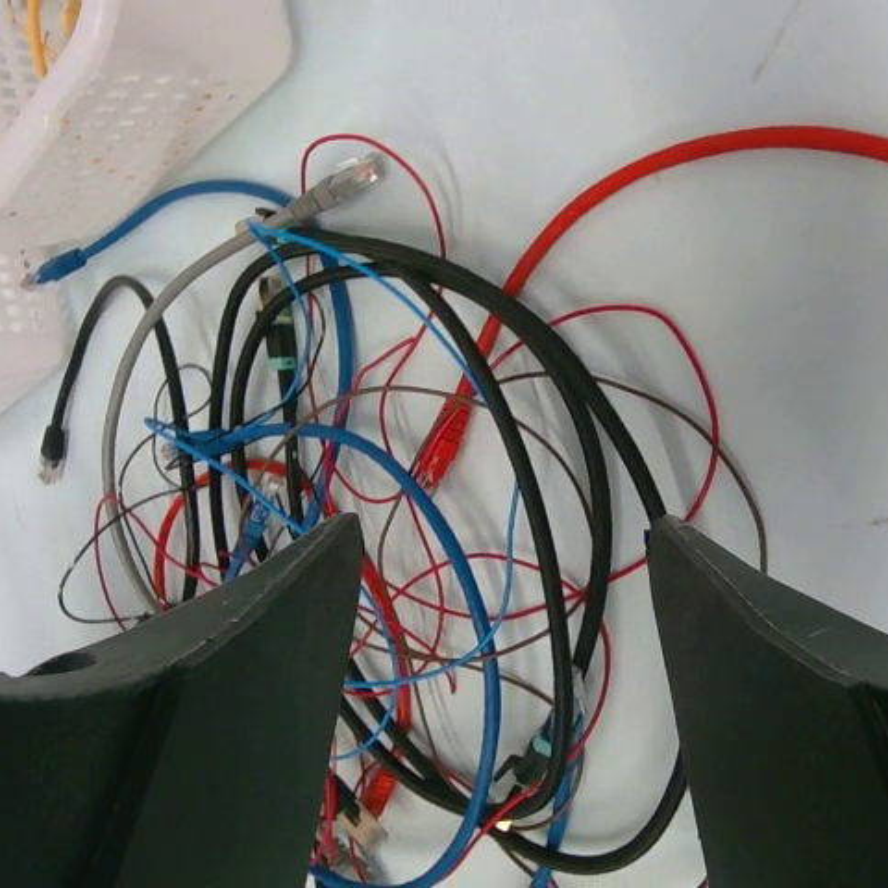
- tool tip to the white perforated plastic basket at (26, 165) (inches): 9
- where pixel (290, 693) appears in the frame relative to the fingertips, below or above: below
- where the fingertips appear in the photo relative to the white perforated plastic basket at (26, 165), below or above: below
